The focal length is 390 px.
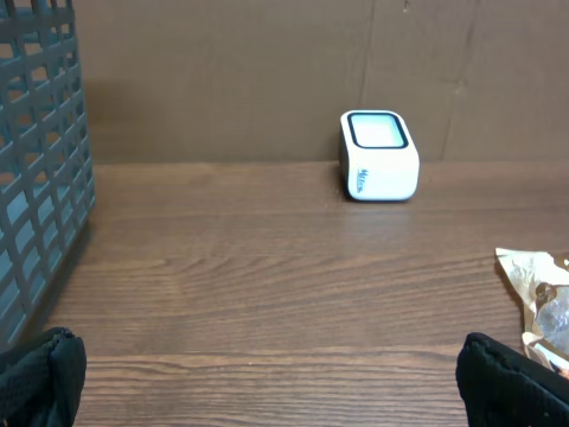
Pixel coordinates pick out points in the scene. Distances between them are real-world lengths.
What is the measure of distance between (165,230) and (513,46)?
550 mm

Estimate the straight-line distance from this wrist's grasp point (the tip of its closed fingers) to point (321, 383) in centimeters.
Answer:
20.4

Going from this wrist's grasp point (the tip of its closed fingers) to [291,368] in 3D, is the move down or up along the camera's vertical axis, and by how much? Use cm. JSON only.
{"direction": "down", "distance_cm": 8.1}

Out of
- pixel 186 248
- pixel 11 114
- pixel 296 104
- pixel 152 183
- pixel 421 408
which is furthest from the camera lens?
pixel 296 104

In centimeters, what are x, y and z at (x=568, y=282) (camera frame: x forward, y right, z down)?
(32.4, 23.3, 5.7)

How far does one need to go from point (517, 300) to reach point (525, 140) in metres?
0.386

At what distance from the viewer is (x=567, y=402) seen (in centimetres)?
6.4

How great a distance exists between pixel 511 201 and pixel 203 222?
15.93 inches

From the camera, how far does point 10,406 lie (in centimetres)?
7.0

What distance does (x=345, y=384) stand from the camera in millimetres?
276

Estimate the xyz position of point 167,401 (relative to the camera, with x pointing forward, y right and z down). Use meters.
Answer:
(0.259, -0.080, 0.129)

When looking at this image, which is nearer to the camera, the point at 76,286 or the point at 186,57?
the point at 76,286

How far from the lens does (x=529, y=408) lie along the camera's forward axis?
0.072m

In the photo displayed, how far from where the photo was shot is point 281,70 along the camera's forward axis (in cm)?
56.4

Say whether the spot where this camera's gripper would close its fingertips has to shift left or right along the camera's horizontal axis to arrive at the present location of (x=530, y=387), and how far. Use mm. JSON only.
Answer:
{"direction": "right", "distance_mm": 50}

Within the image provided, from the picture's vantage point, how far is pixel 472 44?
1.843ft

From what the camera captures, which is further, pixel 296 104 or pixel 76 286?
pixel 296 104

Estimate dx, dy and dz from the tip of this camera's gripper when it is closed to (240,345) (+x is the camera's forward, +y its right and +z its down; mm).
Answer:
(208, -30, 70)

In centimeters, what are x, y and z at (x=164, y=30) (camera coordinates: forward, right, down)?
(53.1, -16.9, -25.7)

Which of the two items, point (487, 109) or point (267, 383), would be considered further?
point (487, 109)

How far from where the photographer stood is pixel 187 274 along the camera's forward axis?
1.232ft

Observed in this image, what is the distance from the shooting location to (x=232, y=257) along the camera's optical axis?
0.401 meters

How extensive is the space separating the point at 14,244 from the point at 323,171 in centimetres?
43.2

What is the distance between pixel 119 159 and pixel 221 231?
0.284 m

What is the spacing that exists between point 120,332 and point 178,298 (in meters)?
0.058

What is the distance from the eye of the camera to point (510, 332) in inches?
12.75

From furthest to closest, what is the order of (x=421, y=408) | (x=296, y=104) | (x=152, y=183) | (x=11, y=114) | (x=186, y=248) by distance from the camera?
(x=296, y=104) > (x=152, y=183) > (x=186, y=248) > (x=421, y=408) > (x=11, y=114)
